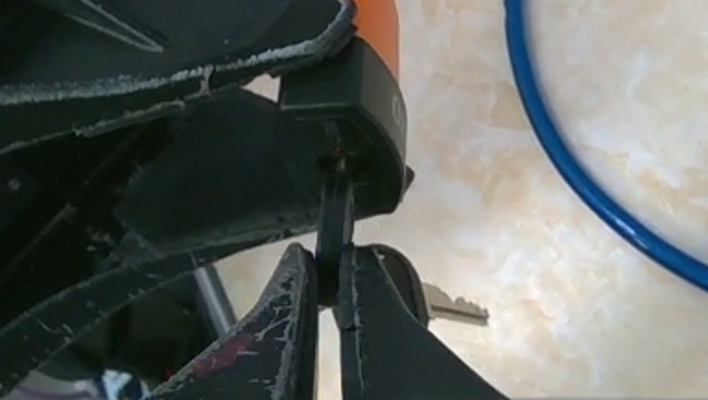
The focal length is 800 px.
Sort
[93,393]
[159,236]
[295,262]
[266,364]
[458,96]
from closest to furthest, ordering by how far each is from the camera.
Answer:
[266,364]
[295,262]
[159,236]
[458,96]
[93,393]

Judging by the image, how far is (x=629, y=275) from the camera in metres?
0.406

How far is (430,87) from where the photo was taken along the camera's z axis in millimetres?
527

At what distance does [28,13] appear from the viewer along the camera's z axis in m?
0.168

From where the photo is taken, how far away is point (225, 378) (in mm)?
85

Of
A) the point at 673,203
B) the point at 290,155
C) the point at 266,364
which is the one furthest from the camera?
the point at 673,203

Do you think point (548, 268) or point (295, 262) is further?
point (548, 268)

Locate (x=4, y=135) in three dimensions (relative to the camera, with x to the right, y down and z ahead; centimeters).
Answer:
(-6.6, -1.2, 15.0)

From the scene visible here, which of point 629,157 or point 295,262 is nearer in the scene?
point 295,262

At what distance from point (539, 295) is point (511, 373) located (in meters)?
0.044

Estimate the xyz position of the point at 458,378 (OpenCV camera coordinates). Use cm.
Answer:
(1.1, 1.9, 8.6)

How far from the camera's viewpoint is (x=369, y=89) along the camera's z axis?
0.145 m

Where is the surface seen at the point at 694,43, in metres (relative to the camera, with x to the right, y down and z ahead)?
(0.183, -0.084, 0.421)

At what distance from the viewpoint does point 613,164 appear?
43.0 cm

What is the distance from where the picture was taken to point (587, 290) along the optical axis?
418 mm

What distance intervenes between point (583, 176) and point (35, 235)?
30.7cm

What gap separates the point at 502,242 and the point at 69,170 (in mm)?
301

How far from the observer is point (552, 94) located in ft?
1.531

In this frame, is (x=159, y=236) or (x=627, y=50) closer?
(x=159, y=236)

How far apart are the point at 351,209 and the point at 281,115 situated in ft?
0.073

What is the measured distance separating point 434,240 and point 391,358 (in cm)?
39.9

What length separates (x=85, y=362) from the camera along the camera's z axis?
0.511 metres

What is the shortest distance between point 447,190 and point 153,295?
222mm
